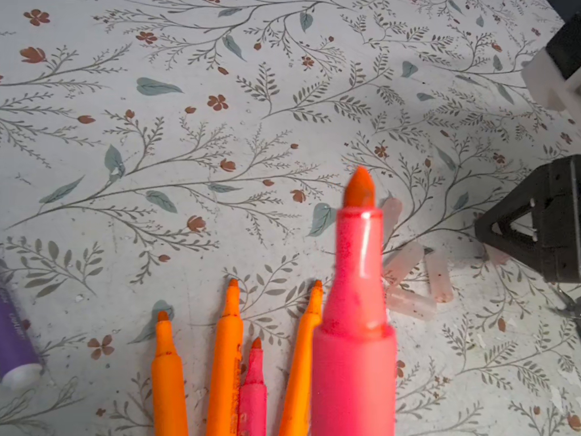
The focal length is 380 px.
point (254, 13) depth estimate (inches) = 15.6
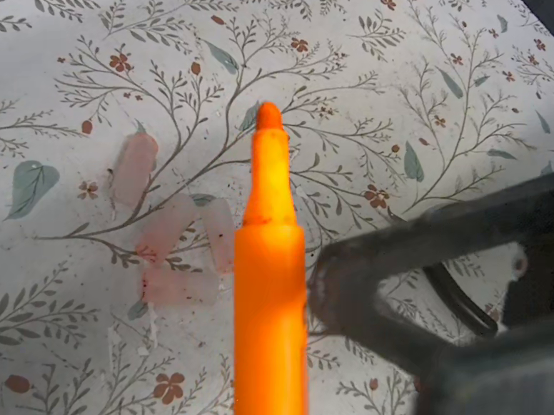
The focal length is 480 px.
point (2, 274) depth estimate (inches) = 8.2
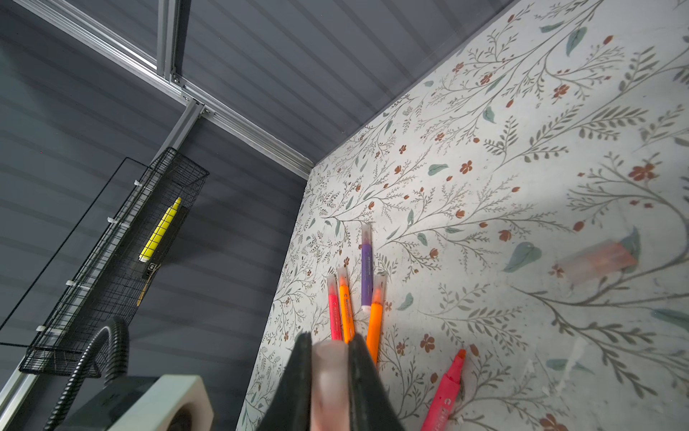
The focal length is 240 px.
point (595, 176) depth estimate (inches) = 7.8
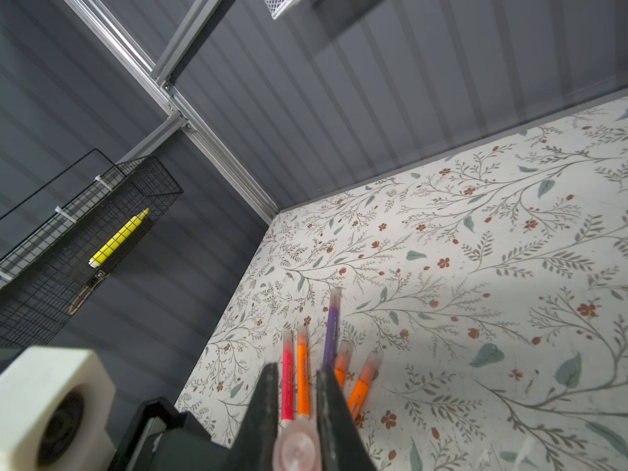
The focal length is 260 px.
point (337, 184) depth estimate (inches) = 28.1
